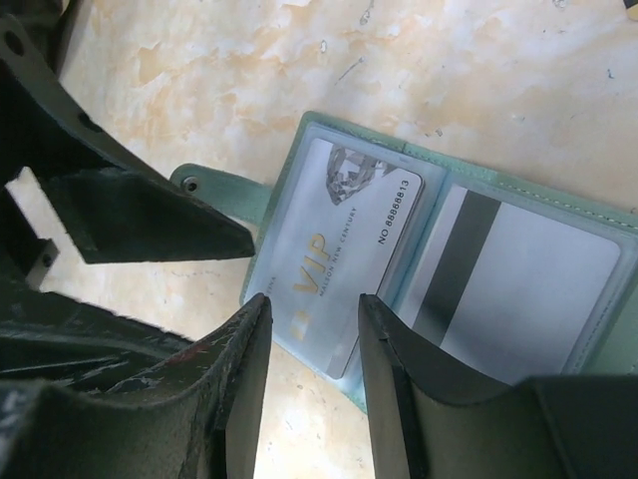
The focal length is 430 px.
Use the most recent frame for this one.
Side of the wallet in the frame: right.
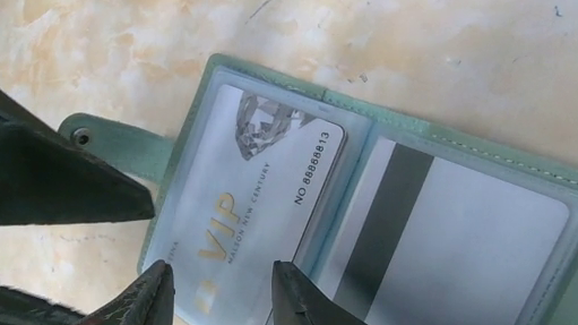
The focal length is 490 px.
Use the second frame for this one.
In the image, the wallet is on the right.
